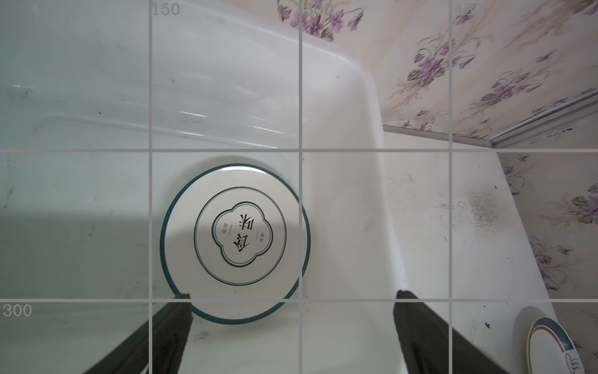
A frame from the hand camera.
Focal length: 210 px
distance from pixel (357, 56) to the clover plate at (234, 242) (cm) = 31.5
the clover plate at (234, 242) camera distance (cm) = 27.0
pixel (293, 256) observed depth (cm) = 28.6
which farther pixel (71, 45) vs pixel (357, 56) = pixel (357, 56)
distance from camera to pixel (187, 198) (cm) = 26.7
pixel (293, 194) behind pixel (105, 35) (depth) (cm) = 11.1
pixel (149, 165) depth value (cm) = 26.5
